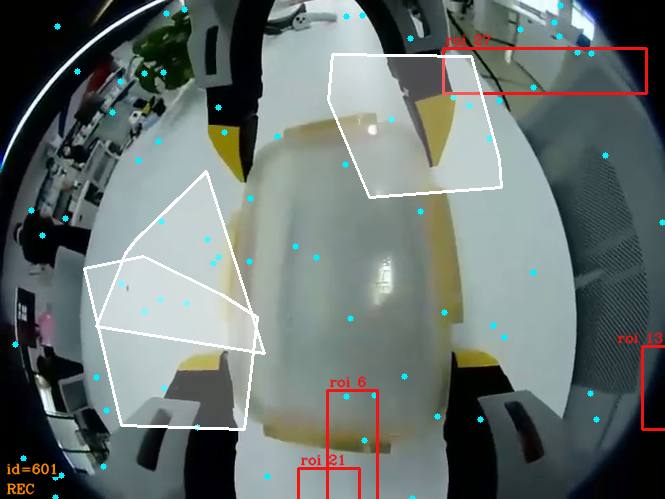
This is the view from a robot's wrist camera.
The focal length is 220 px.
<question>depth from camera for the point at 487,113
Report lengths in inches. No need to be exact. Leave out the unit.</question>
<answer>7</answer>
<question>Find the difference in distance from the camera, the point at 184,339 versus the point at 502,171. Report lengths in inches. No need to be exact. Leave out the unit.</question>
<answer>1</answer>
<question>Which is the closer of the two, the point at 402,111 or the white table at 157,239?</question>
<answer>point at 402,111</answer>
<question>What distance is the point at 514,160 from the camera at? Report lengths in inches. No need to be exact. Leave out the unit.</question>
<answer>6</answer>
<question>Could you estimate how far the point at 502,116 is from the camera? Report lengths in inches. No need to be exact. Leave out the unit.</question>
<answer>7</answer>
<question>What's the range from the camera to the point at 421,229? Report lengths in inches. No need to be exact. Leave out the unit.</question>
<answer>5</answer>
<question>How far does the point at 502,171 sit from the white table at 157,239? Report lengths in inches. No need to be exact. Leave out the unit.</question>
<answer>17</answer>
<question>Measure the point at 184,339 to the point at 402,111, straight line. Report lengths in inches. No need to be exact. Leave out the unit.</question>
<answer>14</answer>
